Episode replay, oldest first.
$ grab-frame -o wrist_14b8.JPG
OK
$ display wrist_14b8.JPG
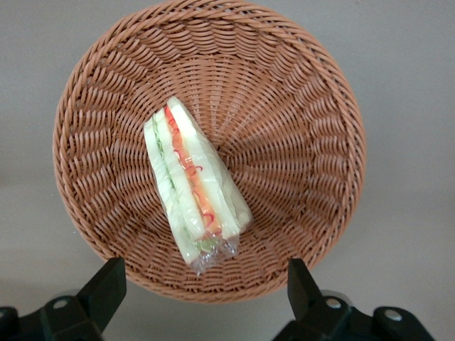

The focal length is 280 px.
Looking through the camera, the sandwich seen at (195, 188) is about 21.3 centimetres away.
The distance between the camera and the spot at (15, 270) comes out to 35.3 centimetres.
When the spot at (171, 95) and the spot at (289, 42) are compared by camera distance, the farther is the spot at (171, 95).
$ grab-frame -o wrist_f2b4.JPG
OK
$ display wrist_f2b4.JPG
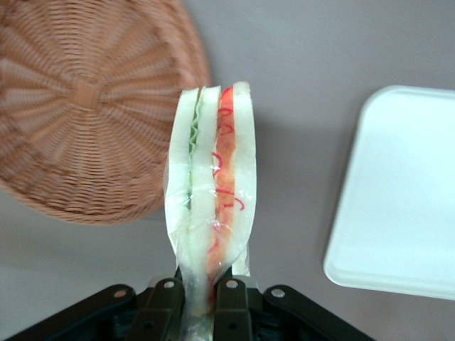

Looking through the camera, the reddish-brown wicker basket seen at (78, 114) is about 32.6 centimetres away.
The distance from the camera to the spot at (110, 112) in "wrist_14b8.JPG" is 28.2 centimetres.
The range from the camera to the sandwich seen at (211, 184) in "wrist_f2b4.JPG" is 14.3 centimetres.
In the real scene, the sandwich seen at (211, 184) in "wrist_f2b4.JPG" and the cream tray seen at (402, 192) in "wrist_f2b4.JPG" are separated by 29.7 centimetres, point to point.
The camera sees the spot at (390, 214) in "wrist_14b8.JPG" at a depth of 32.6 centimetres.
